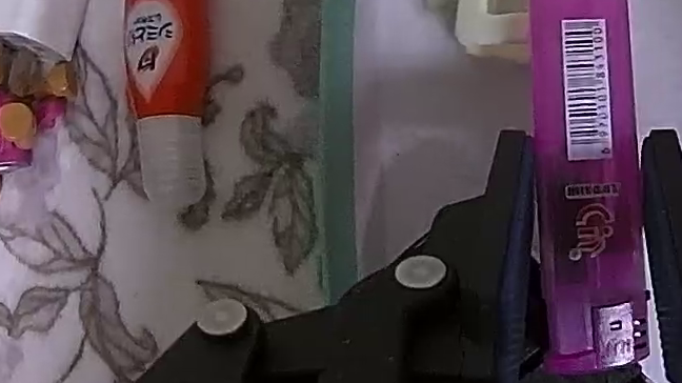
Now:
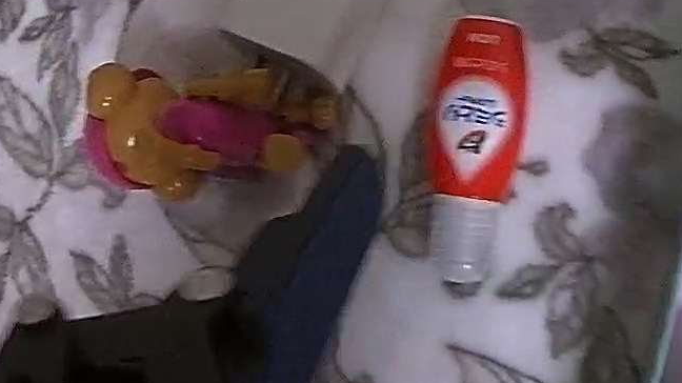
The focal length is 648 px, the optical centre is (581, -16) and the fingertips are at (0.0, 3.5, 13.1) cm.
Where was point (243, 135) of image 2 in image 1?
out of view
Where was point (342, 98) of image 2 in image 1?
[72, 62]
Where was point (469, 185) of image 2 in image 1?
[151, 102]
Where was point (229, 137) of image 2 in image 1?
out of view
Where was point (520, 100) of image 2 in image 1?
[194, 9]
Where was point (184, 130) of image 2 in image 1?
out of view
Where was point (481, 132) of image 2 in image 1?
[153, 47]
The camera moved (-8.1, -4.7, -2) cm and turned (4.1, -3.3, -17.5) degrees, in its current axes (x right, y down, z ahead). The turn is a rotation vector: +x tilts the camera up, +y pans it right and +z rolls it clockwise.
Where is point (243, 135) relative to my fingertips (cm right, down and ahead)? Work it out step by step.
Match in image 1: out of view, so can't triangulate
Estimated depth ~ 15.6 cm
Right of the camera ~ -9.2 cm
Down from the camera ~ 4.1 cm
Offset = (right, down, depth) - fingertips = (-9.2, 4.1, 15.6) - (0.0, 3.5, 13.1) = (-9.2, 0.6, 2.5) cm
Would closing now pinch that exact spot? no
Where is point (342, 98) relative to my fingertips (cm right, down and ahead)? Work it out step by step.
Match in image 1: (72, 62)
Lens distortion: too large to triangulate
Estimated depth ~ 19.1 cm
Right of the camera ~ -7.5 cm
Down from the camera ~ 3.6 cm
Offset = (right, down, depth) - fingertips = (-7.5, 3.6, 19.1) - (0.0, 3.5, 13.1) = (-7.5, 0.1, 6.0) cm
Would closing now pinch that exact spot? no
